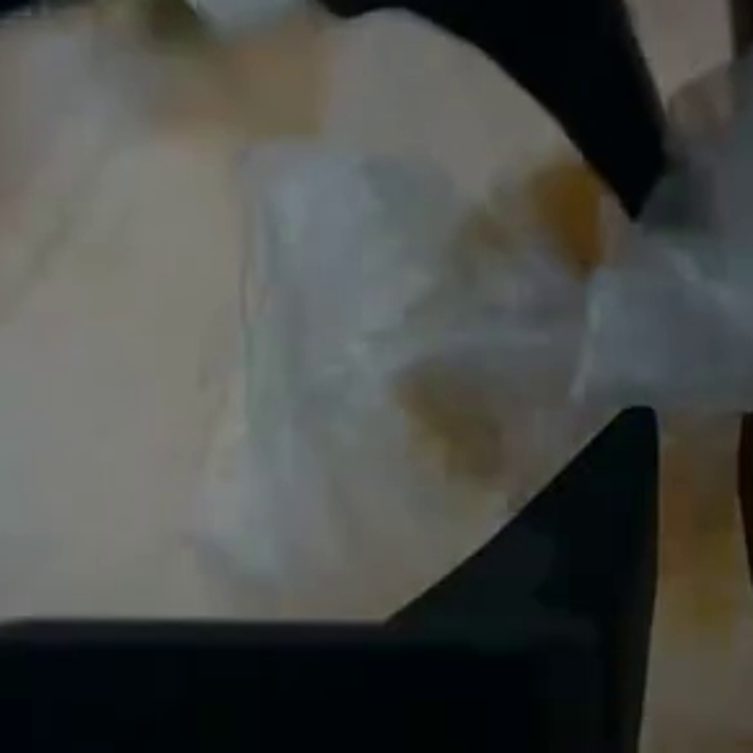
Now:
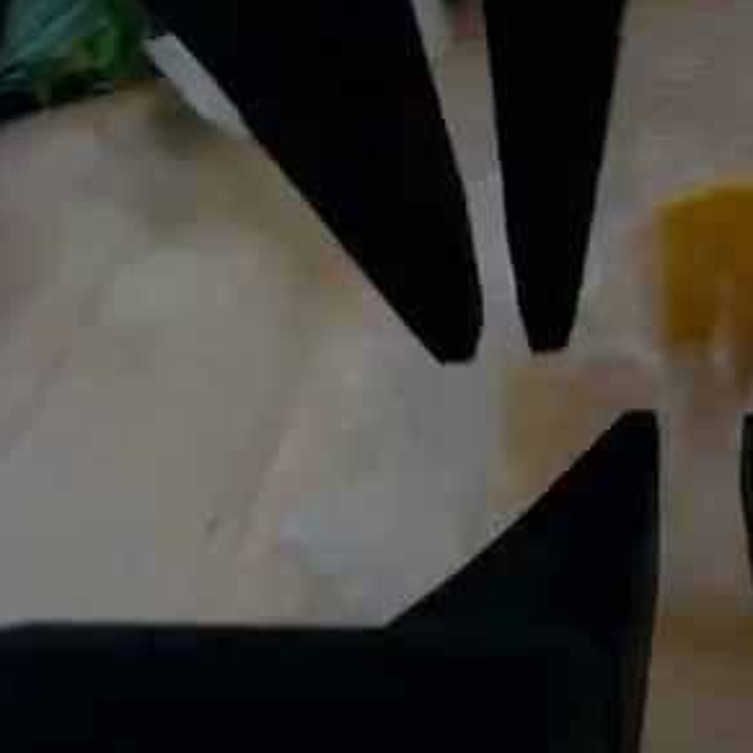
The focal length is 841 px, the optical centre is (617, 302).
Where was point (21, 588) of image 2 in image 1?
[17, 438]
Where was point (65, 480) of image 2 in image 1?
[57, 346]
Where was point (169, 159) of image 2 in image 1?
[158, 57]
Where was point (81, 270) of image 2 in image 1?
[72, 159]
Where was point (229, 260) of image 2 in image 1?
[212, 152]
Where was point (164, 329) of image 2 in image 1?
[150, 215]
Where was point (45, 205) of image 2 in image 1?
[37, 99]
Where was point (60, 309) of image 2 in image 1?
[52, 195]
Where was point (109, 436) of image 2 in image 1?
[98, 308]
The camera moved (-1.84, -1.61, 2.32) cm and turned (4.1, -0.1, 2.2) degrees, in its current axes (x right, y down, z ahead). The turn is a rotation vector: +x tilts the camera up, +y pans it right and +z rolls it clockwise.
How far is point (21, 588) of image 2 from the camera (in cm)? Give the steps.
In image 1: (17, 438)
Lens distortion: too large to triangulate
Estimated depth ≈ 28.3 cm
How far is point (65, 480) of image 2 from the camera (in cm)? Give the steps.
In image 1: (57, 346)
Lens distortion: too large to triangulate
Estimated depth ≈ 31.5 cm
